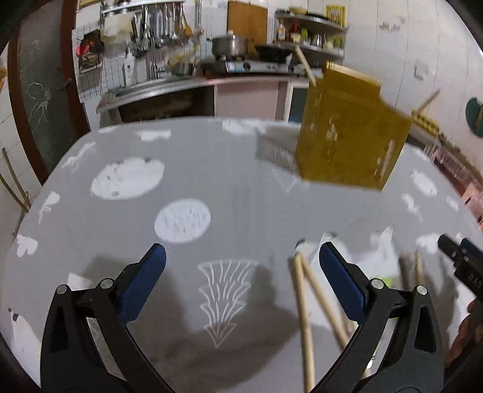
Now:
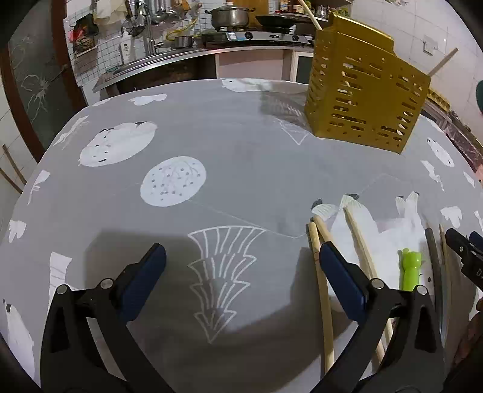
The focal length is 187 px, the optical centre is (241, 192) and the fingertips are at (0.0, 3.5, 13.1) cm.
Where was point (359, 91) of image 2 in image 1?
[343, 139]
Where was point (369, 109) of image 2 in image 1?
[353, 153]
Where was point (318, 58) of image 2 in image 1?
[310, 108]
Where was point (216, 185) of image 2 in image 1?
[219, 226]
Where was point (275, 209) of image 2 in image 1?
[266, 246]
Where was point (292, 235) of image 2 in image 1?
[280, 268]
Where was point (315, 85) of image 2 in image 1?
[306, 134]
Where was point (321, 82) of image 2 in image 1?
[310, 131]
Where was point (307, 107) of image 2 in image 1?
[297, 152]
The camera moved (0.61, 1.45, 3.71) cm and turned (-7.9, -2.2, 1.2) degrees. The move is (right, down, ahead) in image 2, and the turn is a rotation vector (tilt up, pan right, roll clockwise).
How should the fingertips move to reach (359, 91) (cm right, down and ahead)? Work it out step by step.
Match in image 1: (343, 139)
Lens distortion: too large to triangulate
Depth by eye ≈ 15.2 cm
Right of the camera ≈ 12.9 cm
Down from the camera ≈ -11.1 cm
From the fingertips = (right, down, depth) − fingertips = (12.9, -11.1, 15.2) − (0.0, 3.5, 13.1) = (12.9, -14.6, 2.1) cm
If I closed now, would that point be between the fingertips? no
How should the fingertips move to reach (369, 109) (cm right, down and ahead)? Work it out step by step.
Match in image 1: (353, 153)
Lens distortion: too large to triangulate
Depth by eye ≈ 16.5 cm
Right of the camera ≈ 15.0 cm
Down from the camera ≈ -9.8 cm
From the fingertips = (right, down, depth) − fingertips = (15.0, -9.8, 16.5) − (0.0, 3.5, 13.1) = (15.0, -13.3, 3.4) cm
If I closed now, would that point be between the fingertips? no
